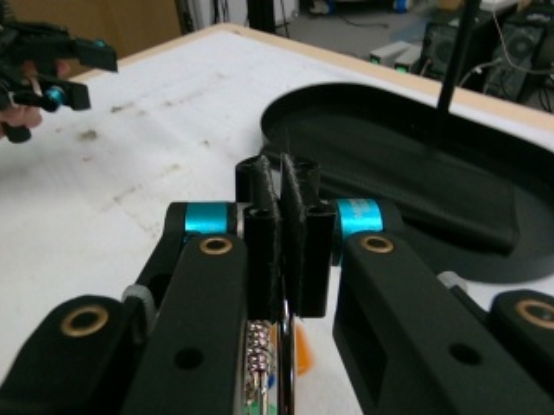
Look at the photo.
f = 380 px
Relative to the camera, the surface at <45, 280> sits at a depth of 28.5 centimetres.
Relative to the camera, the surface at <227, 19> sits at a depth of 131.0 centimetres.
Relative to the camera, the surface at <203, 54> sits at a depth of 62.4 centimetres.
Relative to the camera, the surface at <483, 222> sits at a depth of 26.0 centimetres.
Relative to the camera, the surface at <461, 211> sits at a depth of 26.7 centimetres.
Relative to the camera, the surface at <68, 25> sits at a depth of 157.5 centimetres.
